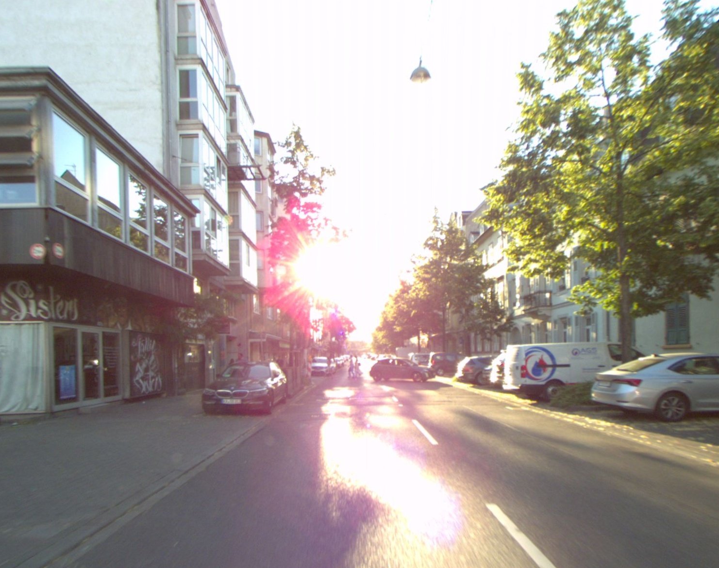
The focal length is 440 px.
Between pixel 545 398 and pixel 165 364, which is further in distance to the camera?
pixel 165 364

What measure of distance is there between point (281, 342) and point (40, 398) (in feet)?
86.7

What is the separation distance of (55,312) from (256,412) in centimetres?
552

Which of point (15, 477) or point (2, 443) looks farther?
point (2, 443)

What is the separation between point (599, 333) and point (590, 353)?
1007 centimetres

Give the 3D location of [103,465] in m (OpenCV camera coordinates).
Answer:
(-4.06, 2.86, 6.51)

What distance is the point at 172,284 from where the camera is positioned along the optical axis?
1515cm

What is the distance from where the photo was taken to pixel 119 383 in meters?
13.4

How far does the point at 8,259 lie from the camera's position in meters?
9.03

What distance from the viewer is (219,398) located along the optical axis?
1121 cm

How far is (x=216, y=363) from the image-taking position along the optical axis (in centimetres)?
2435

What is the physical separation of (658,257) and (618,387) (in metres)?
4.78

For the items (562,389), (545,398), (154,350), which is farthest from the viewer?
(154,350)

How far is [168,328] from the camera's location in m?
16.1

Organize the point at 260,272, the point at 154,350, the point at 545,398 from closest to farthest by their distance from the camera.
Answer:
the point at 545,398 → the point at 154,350 → the point at 260,272

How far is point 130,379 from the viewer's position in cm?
1377

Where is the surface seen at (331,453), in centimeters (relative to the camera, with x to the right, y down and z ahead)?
(-50, 296, 731)

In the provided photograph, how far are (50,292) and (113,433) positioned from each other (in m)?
4.09

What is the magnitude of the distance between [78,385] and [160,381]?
14.8 feet

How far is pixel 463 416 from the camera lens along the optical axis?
459 inches

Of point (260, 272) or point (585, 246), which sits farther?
point (260, 272)

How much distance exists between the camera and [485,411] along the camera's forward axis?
12.9 metres

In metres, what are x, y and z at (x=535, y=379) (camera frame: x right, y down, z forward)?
(5.55, 3.07, 13.76)
